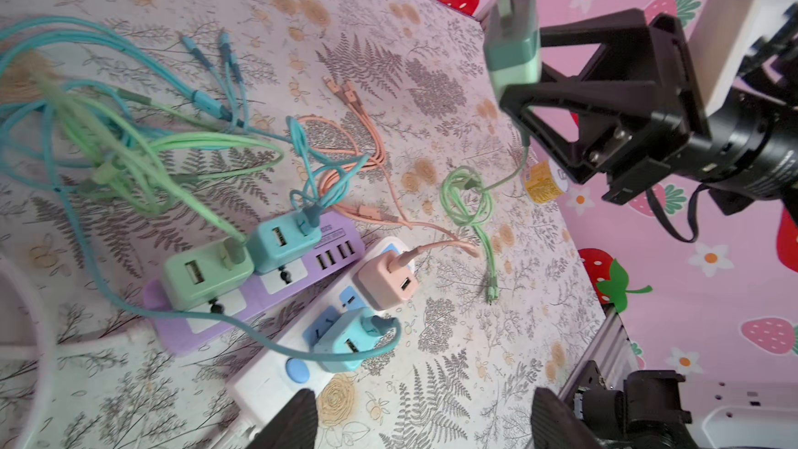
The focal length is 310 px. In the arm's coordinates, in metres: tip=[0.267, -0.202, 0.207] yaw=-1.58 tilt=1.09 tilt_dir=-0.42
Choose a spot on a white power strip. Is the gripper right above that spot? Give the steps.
White power strip: at (266, 382)
Spot straight below the gripper: (274, 405)
Error right in the image ≈ -0.008 m
Error up in the image ≈ 0.014 m
Image right, in the arm's axes = (cos(yaw), sin(yaw)) = (cos(-1.58), sin(-1.58)) = (-0.009, -1.000)
Image up, in the arm's axes = (-sin(yaw), cos(yaw)) = (1.000, -0.009)
Move = error right × image right + error up × image up = -0.008 × (-0.009, -1.000) + 0.014 × (1.000, -0.009) = (0.014, 0.008) m
Target = tip + move = (0.267, -0.202) + (0.014, 0.008) = (0.281, -0.194) m
Distance to move = √(0.014² + 0.008²) = 0.016 m
Lined up (within 0.02 m)? 0.016 < 0.02, so yes
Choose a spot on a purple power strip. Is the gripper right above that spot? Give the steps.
Purple power strip: at (333, 252)
Spot straight below the gripper: (274, 405)
Error right in the image ≈ 0.026 m
Error up in the image ≈ 0.114 m
Image right, in the arm's axes = (cos(yaw), sin(yaw)) = (cos(-1.58), sin(-1.58)) = (-0.009, -1.000)
Image up, in the arm's axes = (-sin(yaw), cos(yaw)) = (1.000, -0.009)
Move = error right × image right + error up × image up = 0.026 × (-0.009, -1.000) + 0.114 × (1.000, -0.009) = (0.114, -0.027) m
Target = tip + move = (0.267, -0.202) + (0.114, -0.027) = (0.381, -0.229) m
Distance to move = √(0.114² + (-0.027)²) = 0.117 m
Lined up (within 0.02 m)? 0.117 ≥ 0.02, so no
